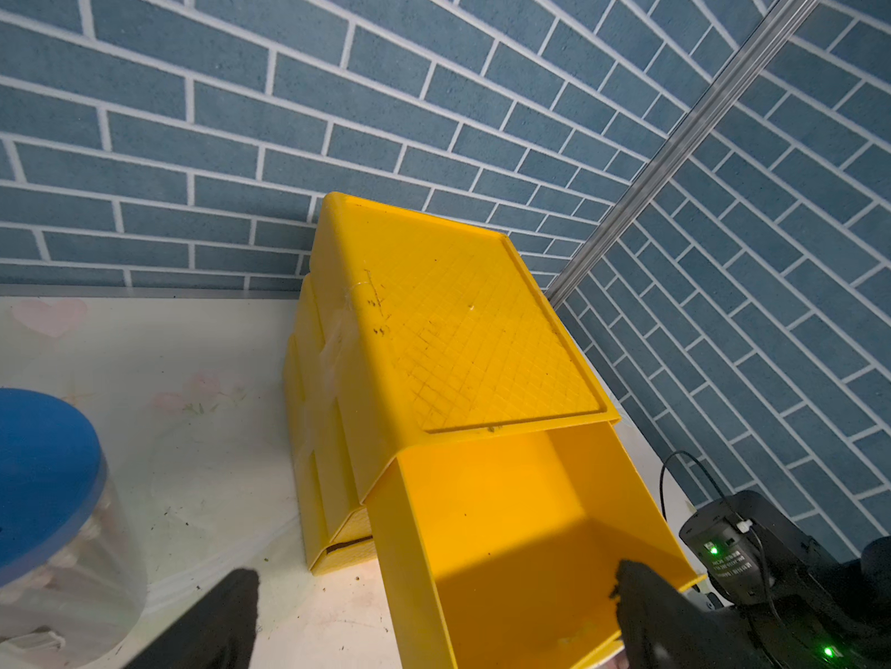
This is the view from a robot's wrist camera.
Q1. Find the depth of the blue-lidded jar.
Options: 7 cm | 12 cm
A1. 12 cm

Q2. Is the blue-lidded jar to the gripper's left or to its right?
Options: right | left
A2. left

